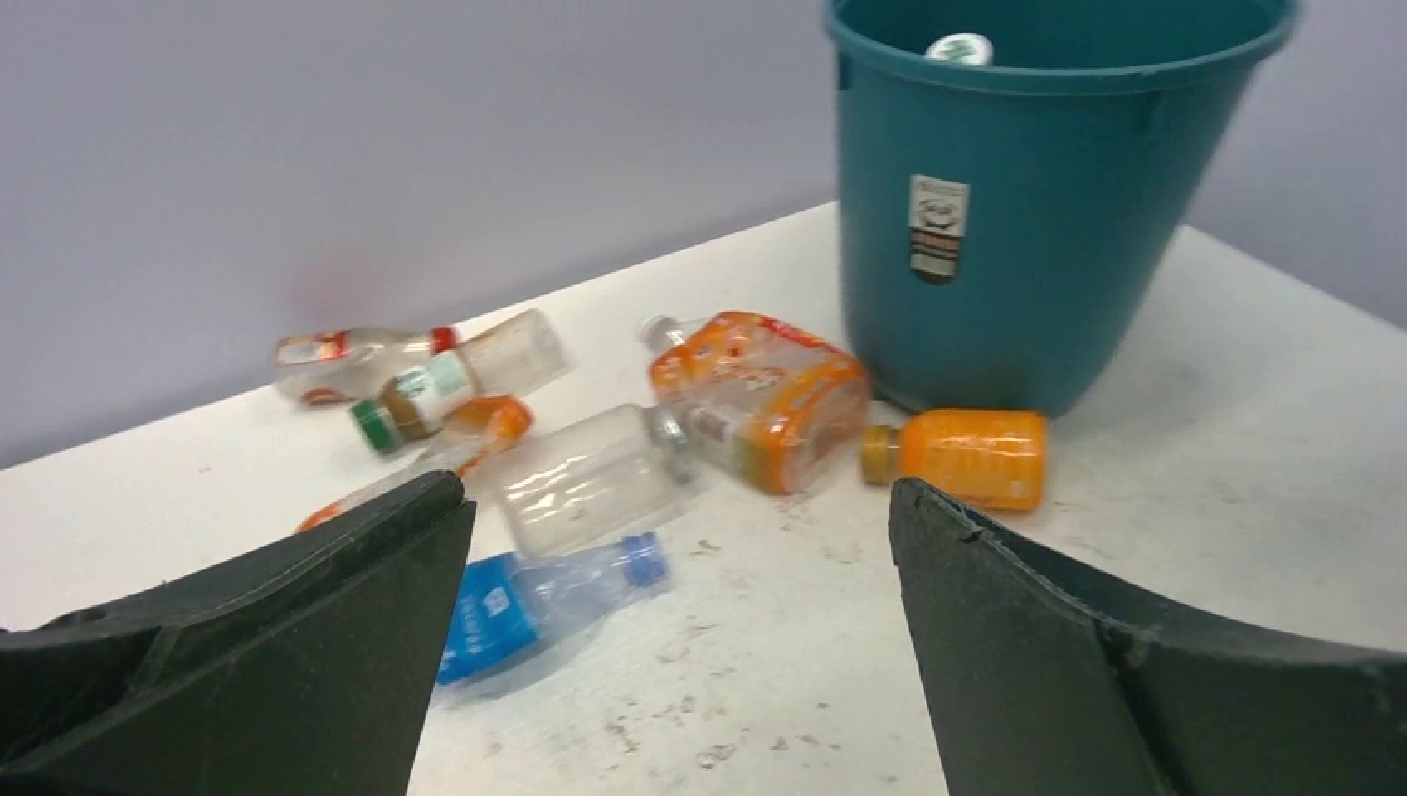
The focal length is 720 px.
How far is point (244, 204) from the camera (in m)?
0.560
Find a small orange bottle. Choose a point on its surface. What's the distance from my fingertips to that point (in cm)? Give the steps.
Where the fingertips would meet: pixel (674, 488), depth ≈ 14.9 cm
Small orange bottle: pixel (969, 448), depth ≈ 45.2 cm
Forward = object depth - fingertip depth = 45.2 - 14.9 = 30.3 cm
Right of the fingertips ≈ 17.6 cm
Down from the fingertips ≈ 0.9 cm
Total distance = √(forward² + right² + down²) = √(30.3² + 17.6² + 0.9²) = 35.1 cm
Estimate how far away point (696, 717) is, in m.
0.403
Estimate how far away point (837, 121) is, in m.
0.445
